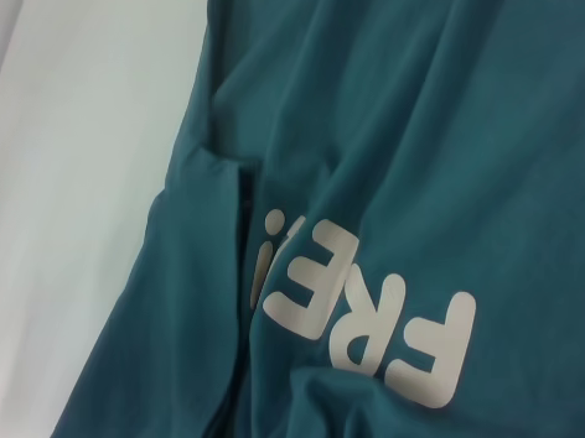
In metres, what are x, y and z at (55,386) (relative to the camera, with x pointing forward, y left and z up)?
(0.532, 0.169, -0.119)

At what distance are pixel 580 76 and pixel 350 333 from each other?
0.138m

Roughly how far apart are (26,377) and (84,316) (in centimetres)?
8.6

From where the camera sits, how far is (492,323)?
275 millimetres

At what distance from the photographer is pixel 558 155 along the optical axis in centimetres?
27.6

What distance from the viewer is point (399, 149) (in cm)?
32.8

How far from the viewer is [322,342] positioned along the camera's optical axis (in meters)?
0.337

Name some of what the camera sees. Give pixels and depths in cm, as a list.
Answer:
- shirt (426, 108): 32.2 cm

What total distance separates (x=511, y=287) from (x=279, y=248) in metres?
0.128

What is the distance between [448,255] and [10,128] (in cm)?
56.9

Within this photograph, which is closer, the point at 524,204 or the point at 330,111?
the point at 524,204

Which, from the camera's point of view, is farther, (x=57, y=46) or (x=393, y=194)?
(x=57, y=46)

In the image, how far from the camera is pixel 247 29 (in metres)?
0.456

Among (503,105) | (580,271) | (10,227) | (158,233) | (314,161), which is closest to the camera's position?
(580,271)

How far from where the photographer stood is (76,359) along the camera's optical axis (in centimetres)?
52.1

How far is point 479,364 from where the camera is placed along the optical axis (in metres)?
0.273

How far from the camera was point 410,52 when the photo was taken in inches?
13.50

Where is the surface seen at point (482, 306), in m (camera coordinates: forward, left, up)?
(0.281, -0.070, -0.032)
